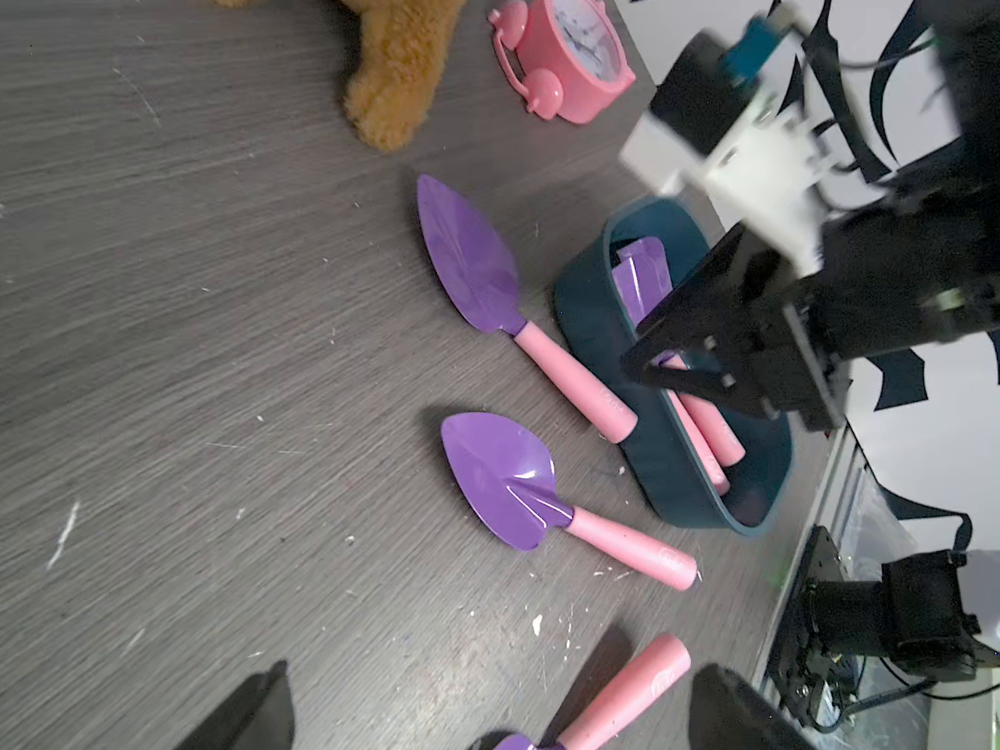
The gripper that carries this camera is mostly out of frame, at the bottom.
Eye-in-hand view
Do I correct left or right to get aligned with the pink shovel handle at column 662, row 664? Right.
I need to know whether the purple shovel at column 476, row 272 is less than 4.8 inches from the hand's fingertips. Write 1 for yes and 0 for no. 0
Suppose you drive the end effector forward by 3 inches. Would you still come up short of the pink shovel handle at column 662, row 664? Write 1 for yes and 0 for no. 1
